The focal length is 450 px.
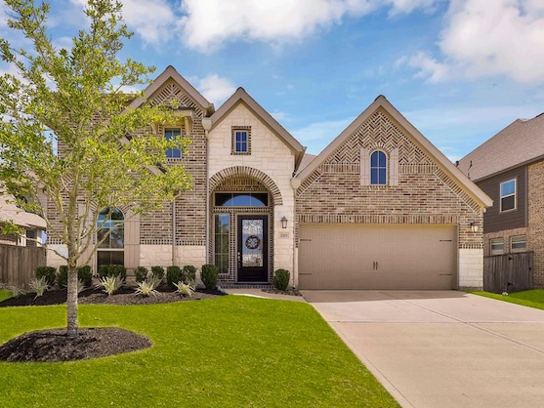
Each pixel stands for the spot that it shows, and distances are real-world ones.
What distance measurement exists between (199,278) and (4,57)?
9.01m

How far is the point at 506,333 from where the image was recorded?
908 centimetres

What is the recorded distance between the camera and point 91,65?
6.82 meters

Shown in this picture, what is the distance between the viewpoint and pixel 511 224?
21.2m

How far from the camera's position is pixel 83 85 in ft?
22.0

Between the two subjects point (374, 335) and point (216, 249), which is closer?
point (374, 335)

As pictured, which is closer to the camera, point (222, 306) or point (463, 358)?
point (463, 358)

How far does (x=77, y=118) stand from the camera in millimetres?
6962

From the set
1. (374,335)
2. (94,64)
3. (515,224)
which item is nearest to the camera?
(94,64)

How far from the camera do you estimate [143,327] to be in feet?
26.7

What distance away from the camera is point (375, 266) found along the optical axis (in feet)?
51.2

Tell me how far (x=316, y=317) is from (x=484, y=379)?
4.06 meters

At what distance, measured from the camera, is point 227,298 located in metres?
11.8

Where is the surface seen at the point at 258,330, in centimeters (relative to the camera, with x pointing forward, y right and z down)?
(825, -25, 230)

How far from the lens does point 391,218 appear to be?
15.4 metres

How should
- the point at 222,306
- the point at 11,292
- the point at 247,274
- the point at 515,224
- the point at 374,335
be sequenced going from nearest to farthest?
the point at 374,335, the point at 222,306, the point at 11,292, the point at 247,274, the point at 515,224

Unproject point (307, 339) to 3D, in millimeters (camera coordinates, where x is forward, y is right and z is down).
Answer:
(7751, 597, 2305)

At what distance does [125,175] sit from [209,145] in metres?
7.95

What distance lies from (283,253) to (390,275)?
3823 mm

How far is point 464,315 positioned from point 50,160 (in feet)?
31.2

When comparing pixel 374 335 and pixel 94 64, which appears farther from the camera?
pixel 374 335

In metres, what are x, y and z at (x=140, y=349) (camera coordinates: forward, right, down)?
(6.66, -1.95, 2.16)

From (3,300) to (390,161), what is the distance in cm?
1234
